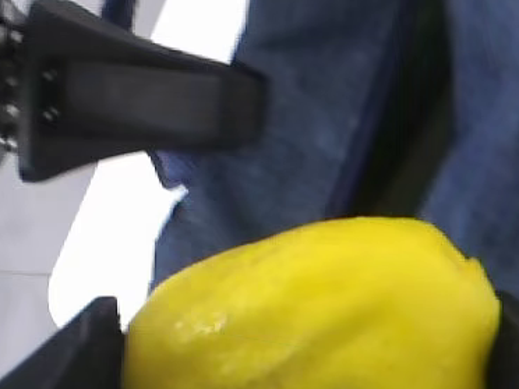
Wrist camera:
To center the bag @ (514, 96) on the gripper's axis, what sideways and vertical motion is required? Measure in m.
The sideways and vertical offset from the gripper's axis to the bag @ (514, 96) is 0.056 m right and 0.024 m up.
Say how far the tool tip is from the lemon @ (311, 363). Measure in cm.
The fingertips are 2.1 cm from the lemon @ (311, 363).
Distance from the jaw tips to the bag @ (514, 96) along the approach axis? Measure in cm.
Roughly 6.8 cm ahead of the tips.
